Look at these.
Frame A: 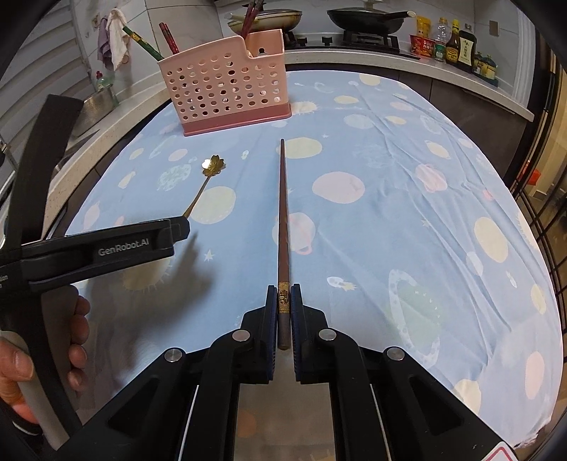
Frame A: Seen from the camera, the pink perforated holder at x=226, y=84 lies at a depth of 25 cm.
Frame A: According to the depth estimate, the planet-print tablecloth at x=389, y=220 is 17 cm from the camera.
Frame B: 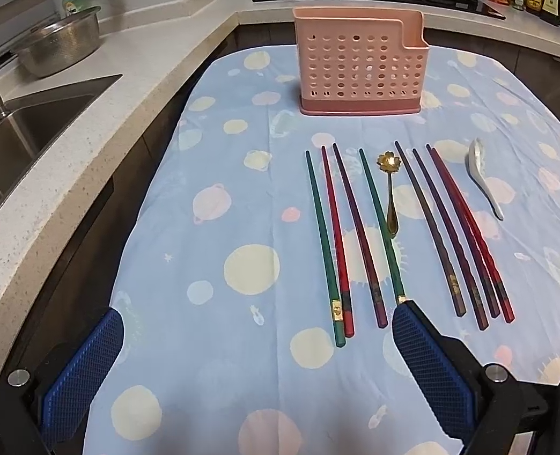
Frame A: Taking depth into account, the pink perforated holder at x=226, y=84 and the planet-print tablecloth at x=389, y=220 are 28 cm apart.
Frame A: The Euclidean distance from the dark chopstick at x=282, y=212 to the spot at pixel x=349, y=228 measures 6 cm.
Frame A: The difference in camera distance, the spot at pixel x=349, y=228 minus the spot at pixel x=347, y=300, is 3 cm.
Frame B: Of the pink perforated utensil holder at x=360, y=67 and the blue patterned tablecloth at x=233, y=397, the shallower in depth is the blue patterned tablecloth.
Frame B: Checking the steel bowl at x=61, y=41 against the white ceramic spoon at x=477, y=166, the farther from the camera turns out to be the steel bowl.
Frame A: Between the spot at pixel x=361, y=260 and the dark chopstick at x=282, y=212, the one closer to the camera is the spot at pixel x=361, y=260.
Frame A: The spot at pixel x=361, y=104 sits 32 cm from the camera.
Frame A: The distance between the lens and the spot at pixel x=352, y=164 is 21 cm.
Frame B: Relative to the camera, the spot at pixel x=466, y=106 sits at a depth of 45 cm.
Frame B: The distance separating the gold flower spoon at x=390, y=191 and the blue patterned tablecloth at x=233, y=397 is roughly 26 cm.
